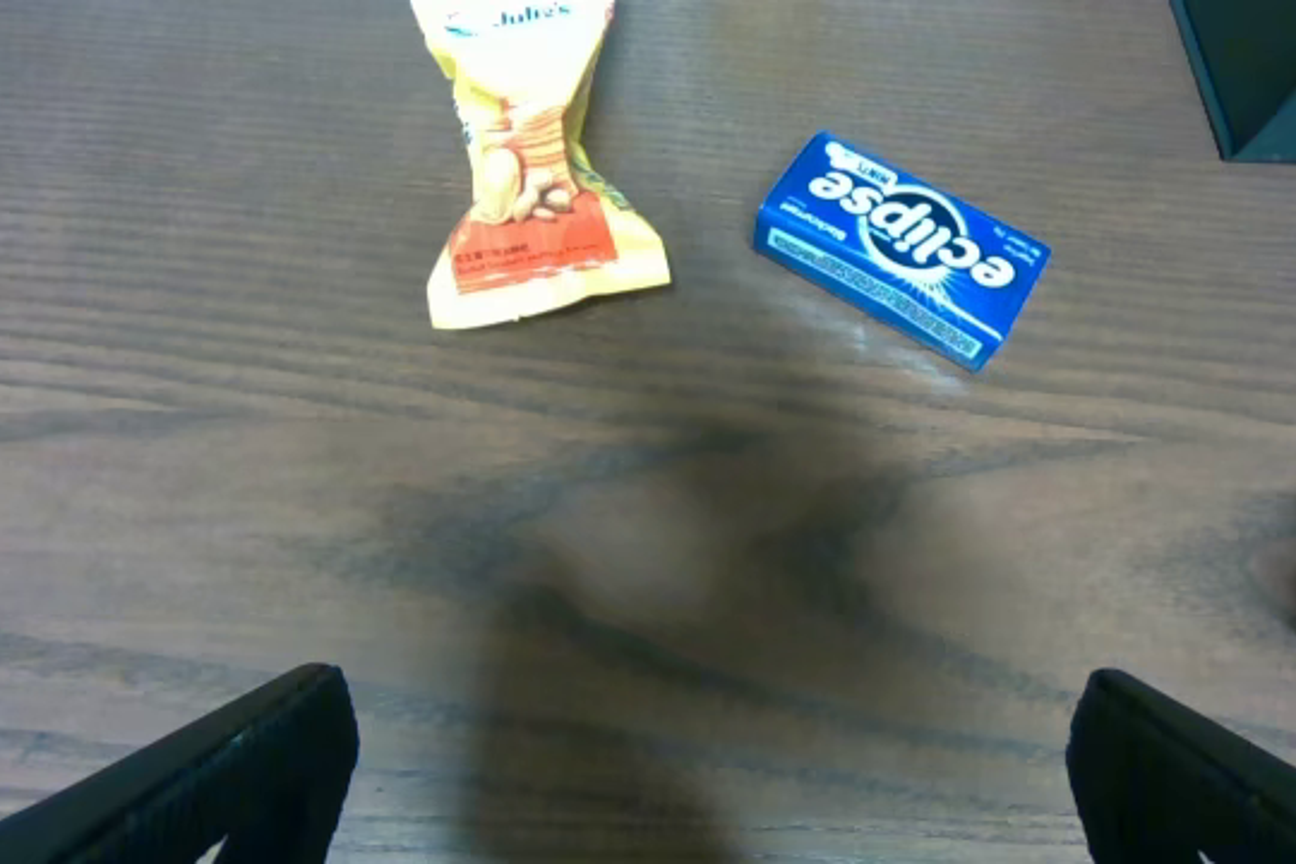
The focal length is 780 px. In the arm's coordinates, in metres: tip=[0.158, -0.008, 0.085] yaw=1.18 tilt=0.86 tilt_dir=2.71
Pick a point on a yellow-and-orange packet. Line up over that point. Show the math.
Yellow-and-orange packet: at (534, 178)
Spot straight below the gripper: (683, 737)
Gap right in the image ≈ -0.043 m
Gap up in the image ≈ 0.139 m
Image right, in the arm's axes = (cos(yaw), sin(yaw)) = (cos(1.18), sin(1.18)) = (0.381, 0.925)
Image up, in the arm's axes = (-sin(yaw), cos(yaw)) = (-0.925, 0.381)
Move = gap right × image right + gap up × image up = -0.043 × (0.381, 0.925) + 0.139 × (-0.925, 0.381) = (-0.145, 0.013) m
Goal = tip + move = (0.158, -0.008) + (-0.145, 0.013) = (0.013, 0.005) m
Length of the move = √((-0.145)² + 0.013²) = 0.146 m
Already lined up (within 0.02 m)? 0.146 ≥ 0.02, so no
